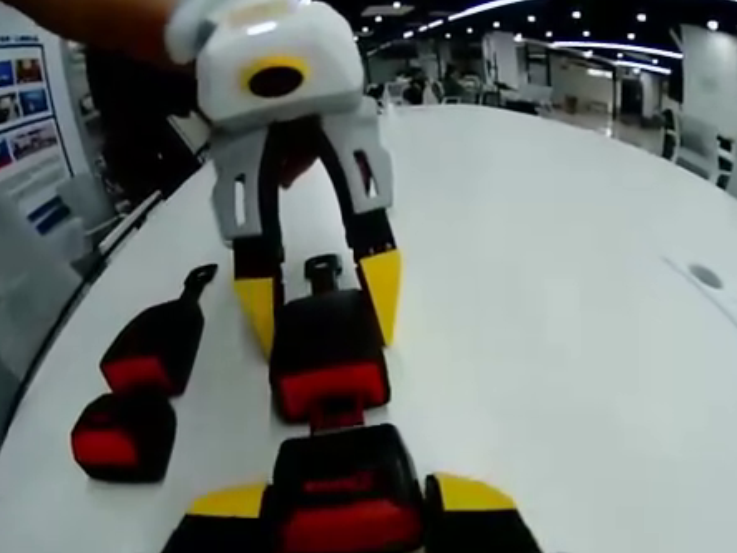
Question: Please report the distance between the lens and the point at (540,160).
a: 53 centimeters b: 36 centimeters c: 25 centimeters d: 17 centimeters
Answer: a: 53 centimeters

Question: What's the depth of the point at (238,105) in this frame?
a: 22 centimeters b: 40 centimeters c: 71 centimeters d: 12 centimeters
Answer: d: 12 centimeters

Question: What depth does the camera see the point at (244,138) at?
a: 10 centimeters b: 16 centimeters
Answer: b: 16 centimeters

